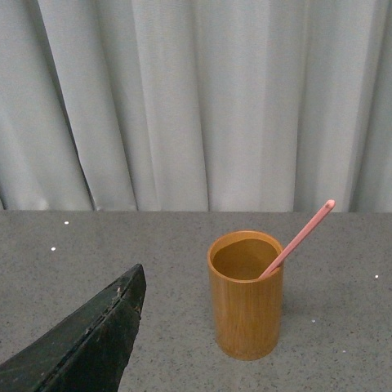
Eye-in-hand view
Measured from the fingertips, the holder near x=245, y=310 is 25.0cm away.
